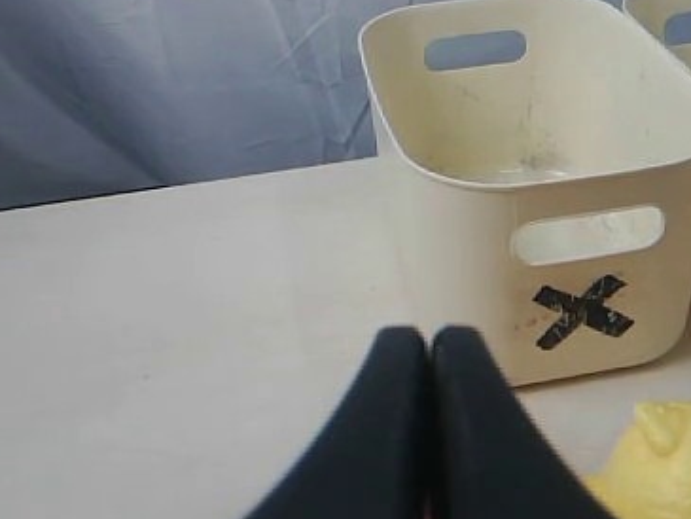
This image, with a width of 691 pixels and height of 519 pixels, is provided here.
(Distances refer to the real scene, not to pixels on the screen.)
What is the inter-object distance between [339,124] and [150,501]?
0.487 meters

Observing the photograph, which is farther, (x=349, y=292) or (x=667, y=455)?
(x=349, y=292)

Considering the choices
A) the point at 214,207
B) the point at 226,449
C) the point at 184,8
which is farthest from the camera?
the point at 184,8

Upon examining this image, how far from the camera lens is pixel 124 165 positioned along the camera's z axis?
100.0cm

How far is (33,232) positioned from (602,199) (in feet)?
1.437

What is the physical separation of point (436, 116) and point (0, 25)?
0.450m

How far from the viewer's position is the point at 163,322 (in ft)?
1.991

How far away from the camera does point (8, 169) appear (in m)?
1.016

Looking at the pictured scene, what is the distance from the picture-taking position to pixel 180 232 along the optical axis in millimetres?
687

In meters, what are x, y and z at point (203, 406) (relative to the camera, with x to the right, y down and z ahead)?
(-0.078, 0.080, 0.544)

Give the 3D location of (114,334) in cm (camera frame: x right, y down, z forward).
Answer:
(-14.2, 4.5, 60.3)

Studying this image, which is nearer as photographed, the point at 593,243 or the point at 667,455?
the point at 667,455

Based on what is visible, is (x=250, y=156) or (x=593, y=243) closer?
(x=593, y=243)

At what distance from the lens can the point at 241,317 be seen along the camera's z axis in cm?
60.3

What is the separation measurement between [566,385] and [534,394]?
2.0 cm

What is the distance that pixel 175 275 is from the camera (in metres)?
0.646

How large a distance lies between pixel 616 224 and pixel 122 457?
1.120 feet

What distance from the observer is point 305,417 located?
0.530 meters

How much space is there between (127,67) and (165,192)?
20.4cm

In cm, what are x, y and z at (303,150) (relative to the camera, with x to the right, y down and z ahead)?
(-4.2, -10.8, 92.4)

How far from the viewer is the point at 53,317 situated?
0.623m

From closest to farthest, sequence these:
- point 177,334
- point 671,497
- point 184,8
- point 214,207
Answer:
point 671,497
point 177,334
point 214,207
point 184,8

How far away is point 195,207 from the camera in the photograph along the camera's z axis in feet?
2.332
